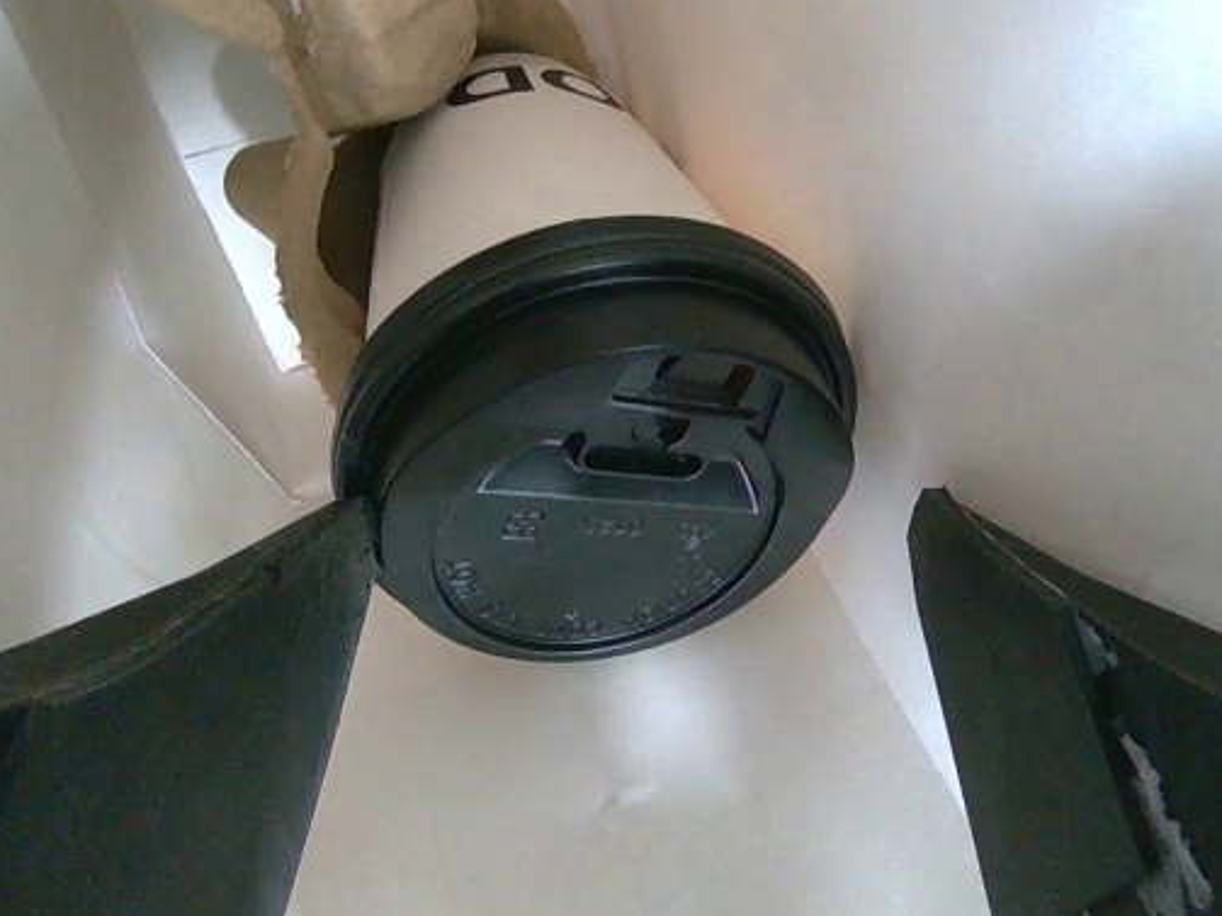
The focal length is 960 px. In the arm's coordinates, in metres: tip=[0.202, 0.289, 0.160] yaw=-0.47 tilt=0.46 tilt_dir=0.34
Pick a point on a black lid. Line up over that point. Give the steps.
Black lid: at (593, 431)
Where the gripper would land: (643, 517)
Error right in the picture ≈ -0.008 m
Error up in the picture ≈ 0.020 m
Picture right, in the arm's axes = (cos(yaw), sin(yaw)) = (cos(-0.47), sin(-0.47)) = (0.892, -0.453)
Picture up, in the arm's axes = (-sin(yaw), cos(yaw)) = (0.453, 0.892)
Move = error right · picture right + error up · picture up = -0.008 · (0.892, -0.453) + 0.020 · (0.453, 0.892) = (0.002, 0.021) m
New position = tip + move = (0.202, 0.289) + (0.002, 0.021) = (0.204, 0.310) m
Distance to move = √(0.002² + 0.021²) = 0.021 m
Lined up before the move (within 0.02 m)? 0.021 ≥ 0.02, so no
